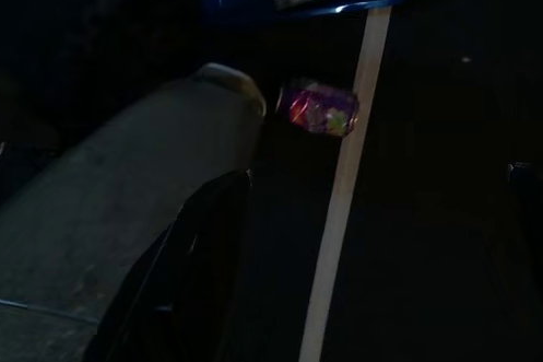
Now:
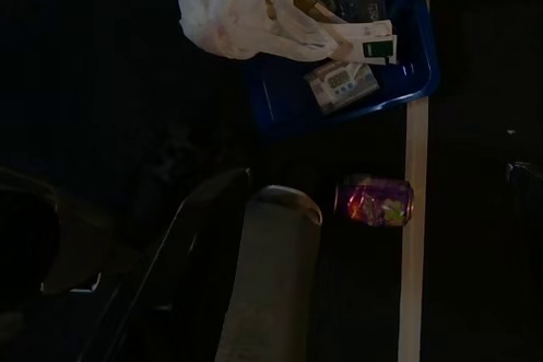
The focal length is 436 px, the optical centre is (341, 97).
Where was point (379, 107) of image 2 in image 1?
[338, 10]
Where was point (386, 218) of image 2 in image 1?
[327, 126]
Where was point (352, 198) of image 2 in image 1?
[296, 102]
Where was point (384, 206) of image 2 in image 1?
[327, 114]
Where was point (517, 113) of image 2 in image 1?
[476, 41]
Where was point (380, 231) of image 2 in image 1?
[320, 138]
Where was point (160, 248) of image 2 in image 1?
on the gripper
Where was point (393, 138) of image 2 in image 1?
[347, 47]
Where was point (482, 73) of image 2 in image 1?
out of view
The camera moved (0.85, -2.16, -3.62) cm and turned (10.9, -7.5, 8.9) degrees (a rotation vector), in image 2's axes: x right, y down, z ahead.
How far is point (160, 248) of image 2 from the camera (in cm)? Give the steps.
Same point in image 1: it moves with the camera, so can't triangulate
Depth ~ 7.2 cm
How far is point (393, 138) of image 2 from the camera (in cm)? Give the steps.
Same point in image 1: (347, 47)
Lens distortion: small
Corrected for the turn = (347, 47) rotated by (-10.9, 7.5, -8.9) degrees = (403, 125)
Parallax in y = 125 - 138 = -13 px
Pixels from centre = 125 - 97 = 28 px
Depth = (focal length * move down - pixels from centre * move ahead) / parallax = (436 * (-2.16) - 28 * (-3.62)) / (-13) = (-941.76 - (-101.36)) / (-13) = -840.4 / (-13) = 64.6 cm
